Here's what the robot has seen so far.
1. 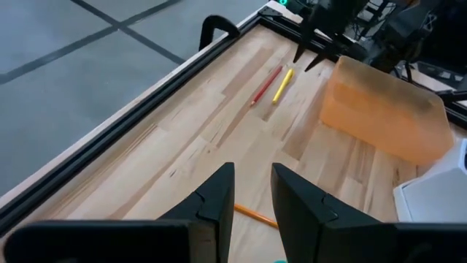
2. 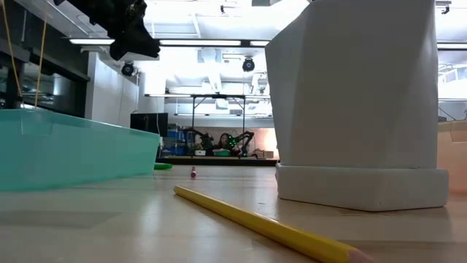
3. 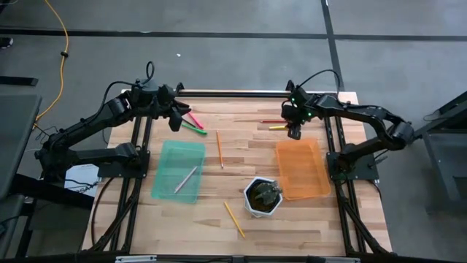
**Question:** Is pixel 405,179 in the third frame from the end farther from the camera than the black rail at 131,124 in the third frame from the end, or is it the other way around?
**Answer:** Farther: pixel 405,179 in the third frame from the end

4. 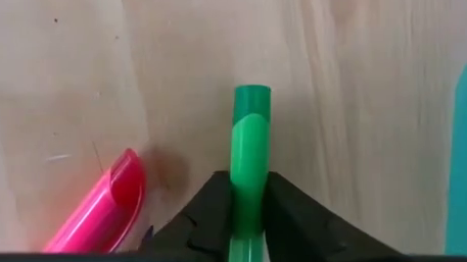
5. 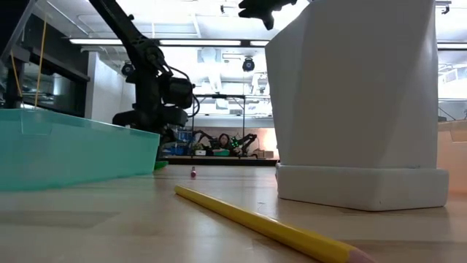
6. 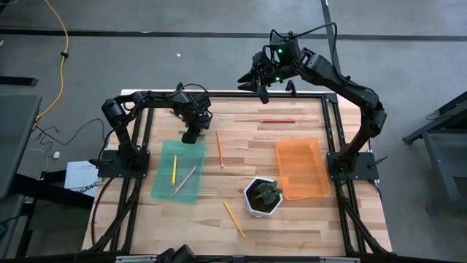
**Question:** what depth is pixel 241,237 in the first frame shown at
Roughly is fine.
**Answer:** Its depth is about 0.34 metres.

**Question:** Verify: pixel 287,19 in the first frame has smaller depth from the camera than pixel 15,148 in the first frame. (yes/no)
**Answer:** yes

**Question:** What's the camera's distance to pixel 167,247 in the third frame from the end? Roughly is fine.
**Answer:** The depth is 0.06 metres.

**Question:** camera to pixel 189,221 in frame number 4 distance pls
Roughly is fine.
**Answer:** Close to 0.07 metres.

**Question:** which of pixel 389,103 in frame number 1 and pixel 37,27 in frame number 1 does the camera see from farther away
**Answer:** Probably pixel 37,27 in frame number 1.

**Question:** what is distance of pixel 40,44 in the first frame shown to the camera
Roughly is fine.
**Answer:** I'd say 1.66 metres.

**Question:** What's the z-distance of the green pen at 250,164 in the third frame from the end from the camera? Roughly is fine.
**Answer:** 0.09 metres from the camera.

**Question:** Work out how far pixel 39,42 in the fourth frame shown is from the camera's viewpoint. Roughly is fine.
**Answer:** Its depth is about 0.09 metres.

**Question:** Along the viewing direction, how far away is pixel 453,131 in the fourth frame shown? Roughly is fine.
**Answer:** I'd estimate 0.12 metres.

